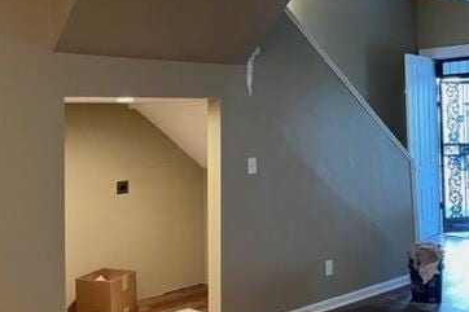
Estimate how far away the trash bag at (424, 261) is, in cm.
480.1
